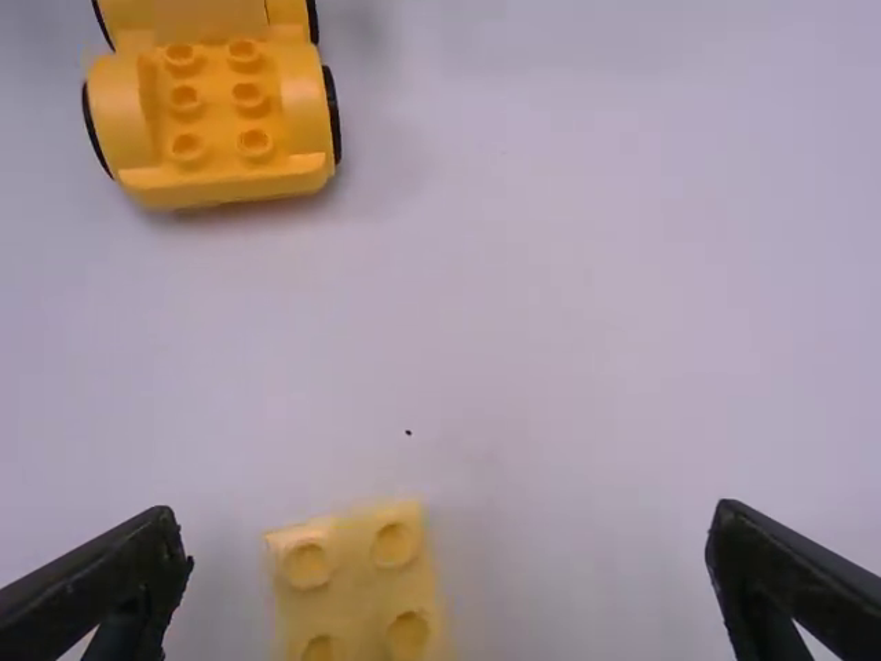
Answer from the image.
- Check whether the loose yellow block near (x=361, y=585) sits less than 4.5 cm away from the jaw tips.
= yes
